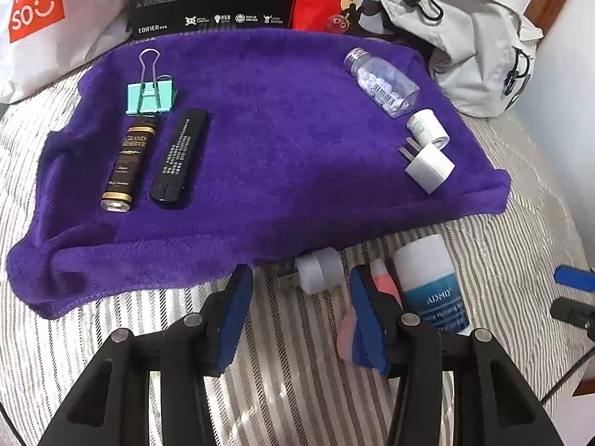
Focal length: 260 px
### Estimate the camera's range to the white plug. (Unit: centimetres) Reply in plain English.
From where the picture was taken, the white plug is about 12.7 cm away.

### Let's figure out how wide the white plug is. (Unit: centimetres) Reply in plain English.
The true width of the white plug is 2.2 cm.

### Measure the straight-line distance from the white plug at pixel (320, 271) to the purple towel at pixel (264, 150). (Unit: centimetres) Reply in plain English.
The distance separating the white plug and the purple towel is roughly 9.5 cm.

